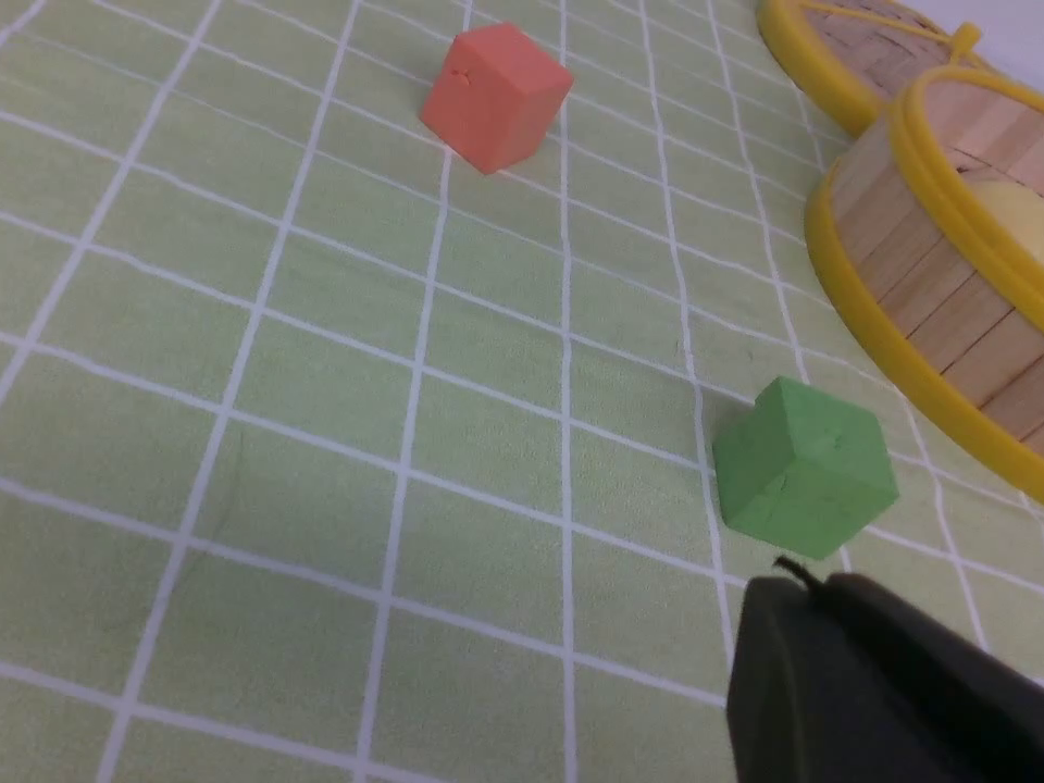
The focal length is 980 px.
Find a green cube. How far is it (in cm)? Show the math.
Pixel: (803, 469)
Opposite edges: (717, 436), (890, 505)
Span in the image = √((890 - 717)² + (505 - 436)²) = 186 px
True span ≈ 5.3 cm
Distance from the camera = focal length · true span / span in the image = 980 · 5.3 / 186 = 27.9 cm
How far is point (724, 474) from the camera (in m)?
0.305
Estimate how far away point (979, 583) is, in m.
0.326
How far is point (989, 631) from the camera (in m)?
0.312
